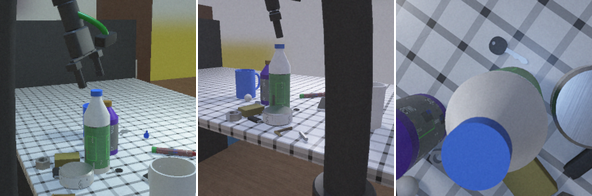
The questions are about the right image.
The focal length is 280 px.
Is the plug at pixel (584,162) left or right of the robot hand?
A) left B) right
B
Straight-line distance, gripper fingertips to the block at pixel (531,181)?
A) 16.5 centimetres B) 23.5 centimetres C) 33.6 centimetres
B
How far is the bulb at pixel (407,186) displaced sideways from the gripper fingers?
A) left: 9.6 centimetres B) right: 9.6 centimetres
A
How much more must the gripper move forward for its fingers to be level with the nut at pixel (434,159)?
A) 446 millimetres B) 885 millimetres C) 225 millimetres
C
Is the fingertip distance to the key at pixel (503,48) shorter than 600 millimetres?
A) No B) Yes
B
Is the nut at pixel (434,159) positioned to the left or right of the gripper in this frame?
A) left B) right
A
